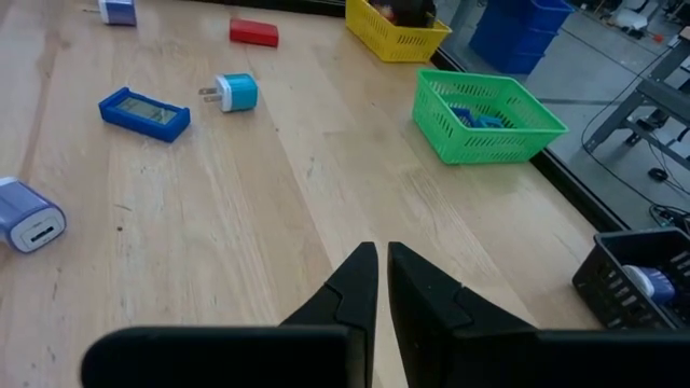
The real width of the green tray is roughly one hundred sixty-nine millimetres.
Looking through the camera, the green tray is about four hundred fifty-two millimetres away.
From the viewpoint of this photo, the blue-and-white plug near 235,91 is three hundred thirty-two millimetres away.
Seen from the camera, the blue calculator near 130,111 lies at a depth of two hundred ninety-four millimetres.
